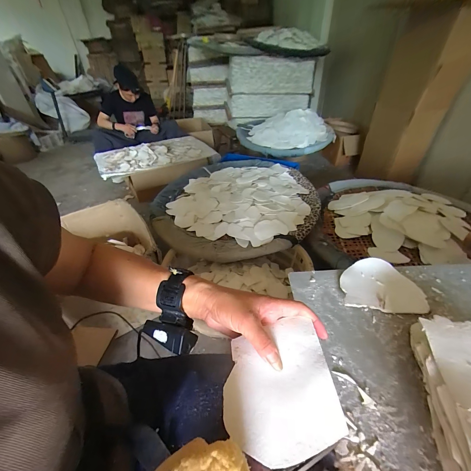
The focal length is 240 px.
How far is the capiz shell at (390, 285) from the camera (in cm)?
49.5
